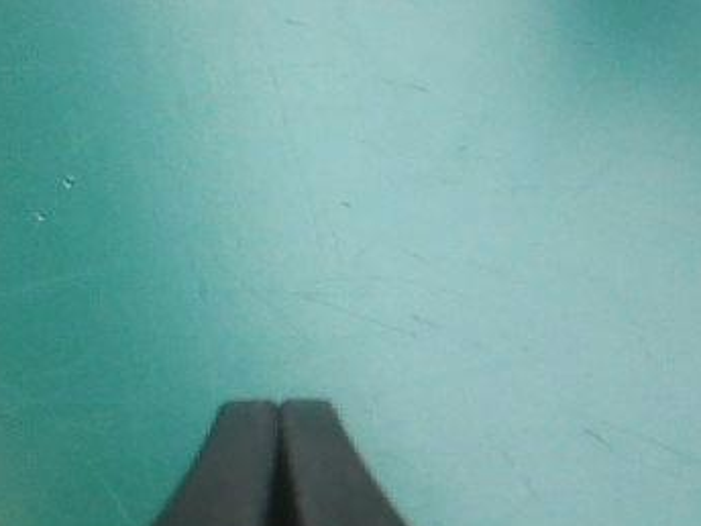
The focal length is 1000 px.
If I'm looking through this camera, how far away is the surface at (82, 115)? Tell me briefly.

Around 31.6 cm.

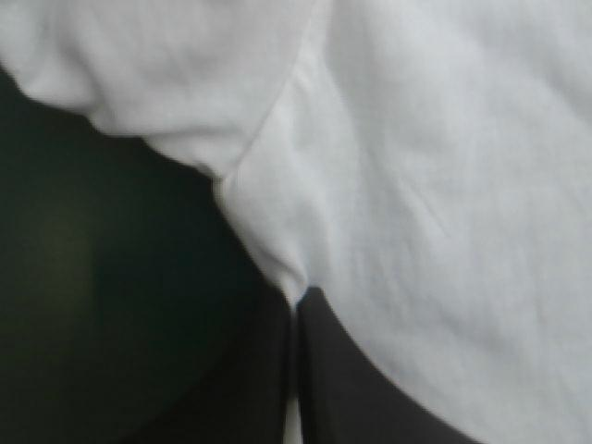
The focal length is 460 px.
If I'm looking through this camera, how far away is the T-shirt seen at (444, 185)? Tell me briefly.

Around 11.7 cm.

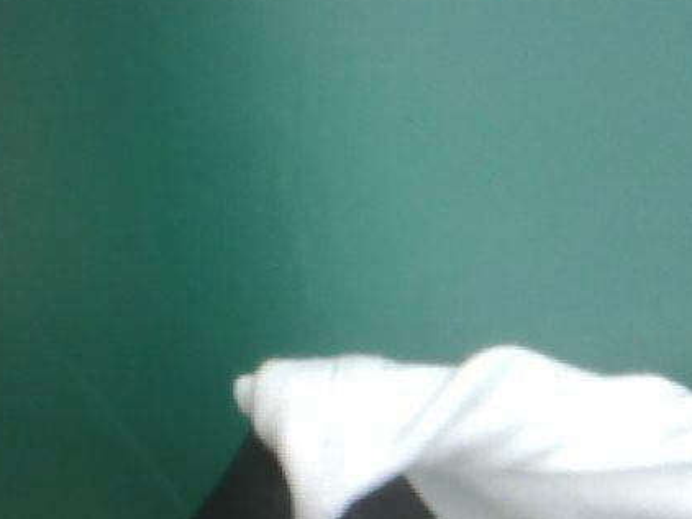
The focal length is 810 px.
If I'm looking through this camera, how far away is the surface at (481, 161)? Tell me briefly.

Around 21.6 cm.

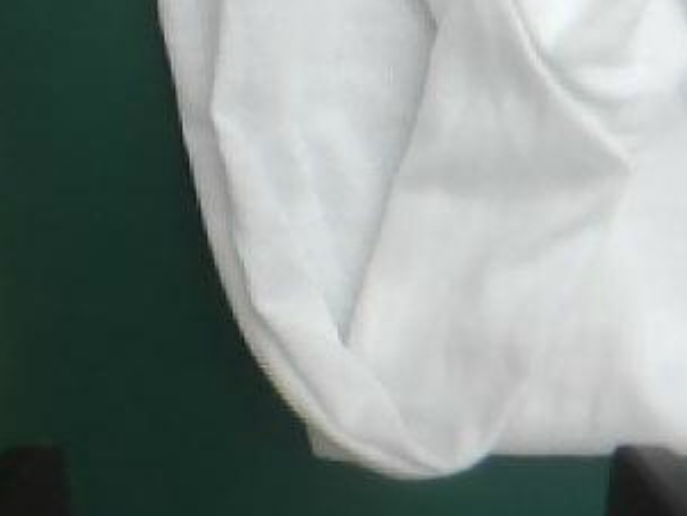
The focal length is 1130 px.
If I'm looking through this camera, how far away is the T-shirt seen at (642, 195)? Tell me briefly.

Around 22.1 cm.

